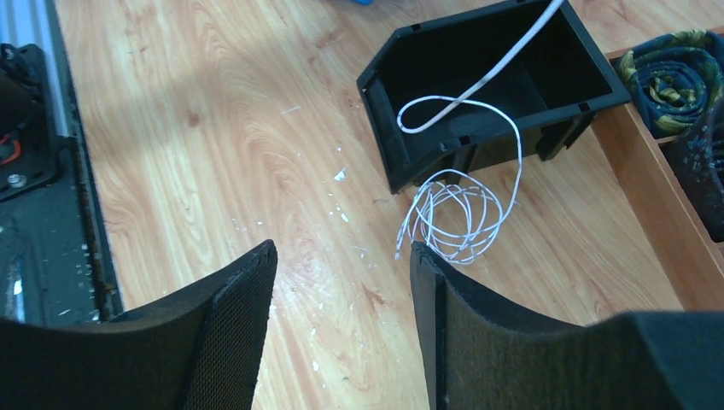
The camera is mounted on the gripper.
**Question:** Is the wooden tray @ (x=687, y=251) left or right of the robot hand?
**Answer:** Right

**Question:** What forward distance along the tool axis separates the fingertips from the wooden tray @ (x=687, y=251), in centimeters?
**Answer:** 6.4 centimeters

